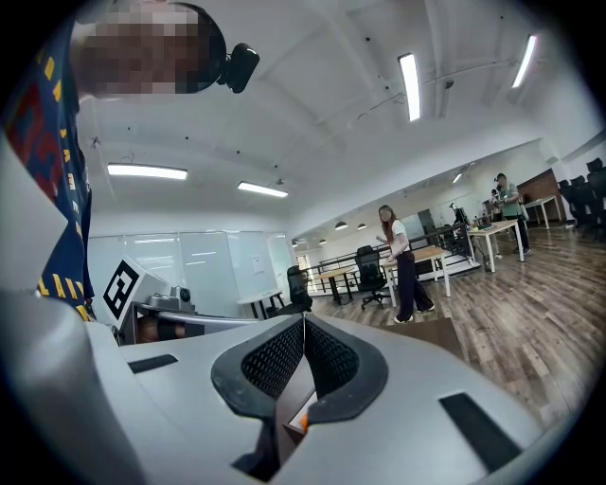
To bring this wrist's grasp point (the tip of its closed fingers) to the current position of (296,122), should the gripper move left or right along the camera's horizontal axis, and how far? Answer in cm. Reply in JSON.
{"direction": "left", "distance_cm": 14.1}

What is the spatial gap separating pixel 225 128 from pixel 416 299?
4.125m

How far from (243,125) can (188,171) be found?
153.7 cm

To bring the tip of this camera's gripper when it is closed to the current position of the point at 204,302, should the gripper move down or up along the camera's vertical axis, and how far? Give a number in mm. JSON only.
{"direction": "down", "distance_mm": 1100}

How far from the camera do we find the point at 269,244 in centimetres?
411.9

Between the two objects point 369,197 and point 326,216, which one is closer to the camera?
point 369,197

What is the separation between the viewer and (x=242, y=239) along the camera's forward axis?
3.491 meters

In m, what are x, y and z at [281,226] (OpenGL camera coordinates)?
(-0.759, 0.575, -4.683)

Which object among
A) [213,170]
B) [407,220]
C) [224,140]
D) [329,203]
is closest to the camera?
[224,140]

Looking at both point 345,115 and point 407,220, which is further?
point 407,220

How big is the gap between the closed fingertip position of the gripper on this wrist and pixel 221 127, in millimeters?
3102

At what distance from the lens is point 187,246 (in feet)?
7.959

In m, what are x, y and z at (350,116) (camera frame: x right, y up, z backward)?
(0.952, 2.620, -2.291)

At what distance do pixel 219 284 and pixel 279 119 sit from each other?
136.86 inches

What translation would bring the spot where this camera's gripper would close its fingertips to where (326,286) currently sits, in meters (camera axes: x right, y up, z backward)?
(0.737, -1.378, -4.573)

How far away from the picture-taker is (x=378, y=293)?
2.915 metres

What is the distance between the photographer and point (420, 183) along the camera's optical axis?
255.9cm

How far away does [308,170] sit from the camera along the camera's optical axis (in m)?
3.750

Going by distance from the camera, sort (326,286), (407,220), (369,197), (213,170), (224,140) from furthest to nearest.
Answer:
(407,220), (326,286), (369,197), (213,170), (224,140)

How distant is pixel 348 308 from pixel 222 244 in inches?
122.85

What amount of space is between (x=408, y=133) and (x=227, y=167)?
4.292 m

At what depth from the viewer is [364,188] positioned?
330.3 cm

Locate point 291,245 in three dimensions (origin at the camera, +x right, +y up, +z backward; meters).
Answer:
(-0.446, -0.055, -4.732)

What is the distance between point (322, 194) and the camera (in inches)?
160.14

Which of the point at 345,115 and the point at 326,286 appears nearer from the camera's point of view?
the point at 345,115

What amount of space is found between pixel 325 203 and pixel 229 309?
11.911 feet

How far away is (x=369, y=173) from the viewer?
318.2 cm
